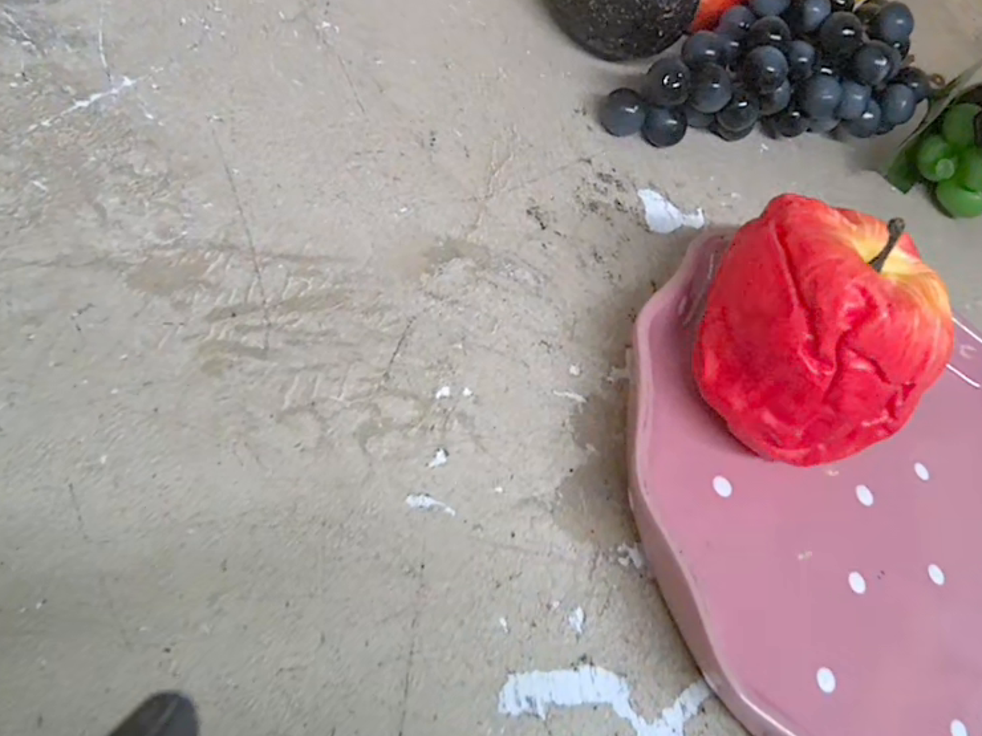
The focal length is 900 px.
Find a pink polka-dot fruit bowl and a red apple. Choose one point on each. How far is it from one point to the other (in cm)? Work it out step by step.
Pink polka-dot fruit bowl: at (885, 588), depth: about 27.6 cm
Red apple: at (824, 338), depth: about 24.4 cm
Difference in the image plane: about 8.0 cm
Depth difference = 27.6 - 24.4 = 3.2 cm
Straight-line distance = sqrt(difference in the image plane^2 + depth difference^2) = sqrt(8.0^2 + 3.2^2) = 8.6 cm
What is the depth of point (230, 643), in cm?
19.6
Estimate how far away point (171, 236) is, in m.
0.247
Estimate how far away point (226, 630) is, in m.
0.197
